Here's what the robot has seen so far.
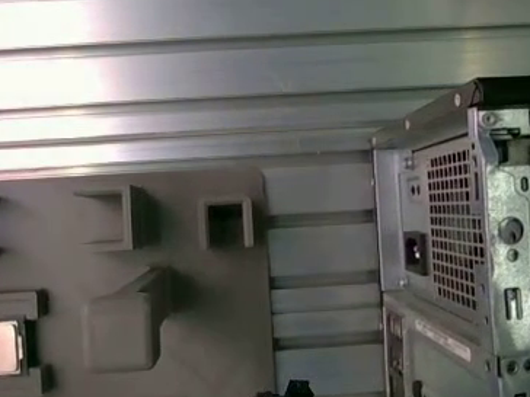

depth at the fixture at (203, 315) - 37 centimetres
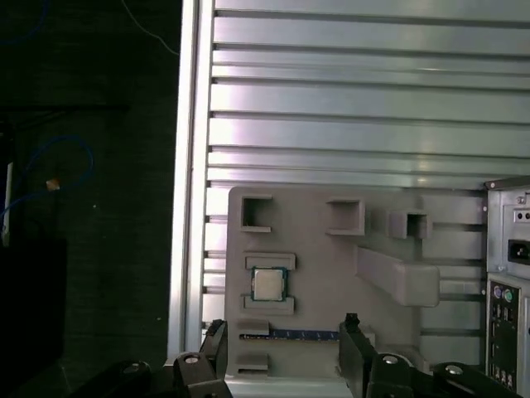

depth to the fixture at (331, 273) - 37 centimetres
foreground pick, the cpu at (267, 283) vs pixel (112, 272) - The cpu at (267, 283)
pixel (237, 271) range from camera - 36 centimetres
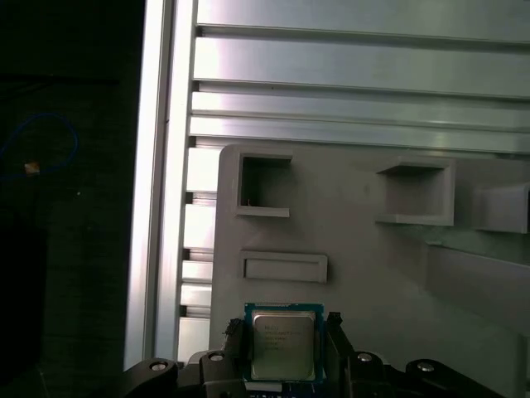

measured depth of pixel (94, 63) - 111 centimetres
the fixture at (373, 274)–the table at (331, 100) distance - 13 centimetres
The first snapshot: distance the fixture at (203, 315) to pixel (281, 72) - 17 centimetres
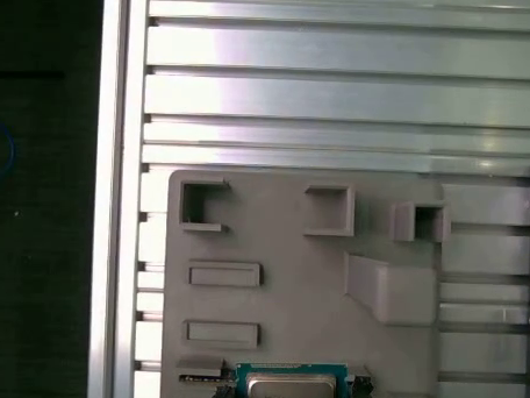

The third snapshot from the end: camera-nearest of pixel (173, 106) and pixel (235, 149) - Pixel (235, 149)
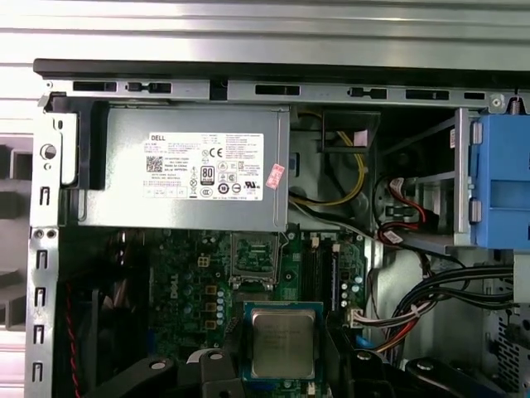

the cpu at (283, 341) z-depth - 15 centimetres
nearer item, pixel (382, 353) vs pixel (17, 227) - Pixel (382, 353)
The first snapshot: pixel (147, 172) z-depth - 38 centimetres
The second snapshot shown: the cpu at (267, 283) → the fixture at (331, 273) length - 7 centimetres
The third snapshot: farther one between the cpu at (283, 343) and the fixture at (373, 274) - The fixture
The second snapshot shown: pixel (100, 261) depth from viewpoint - 122 centimetres
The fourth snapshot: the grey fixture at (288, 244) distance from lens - 36 centimetres
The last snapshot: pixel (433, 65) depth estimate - 37 centimetres
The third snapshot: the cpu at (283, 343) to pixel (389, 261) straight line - 11 centimetres
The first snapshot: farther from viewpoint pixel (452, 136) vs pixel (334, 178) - Pixel (334, 178)
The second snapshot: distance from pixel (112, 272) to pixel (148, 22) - 96 centimetres
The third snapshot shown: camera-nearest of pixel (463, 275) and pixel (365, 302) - Pixel (463, 275)
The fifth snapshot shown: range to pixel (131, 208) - 21 centimetres
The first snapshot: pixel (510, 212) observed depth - 21 centimetres
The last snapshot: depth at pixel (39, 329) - 19 centimetres
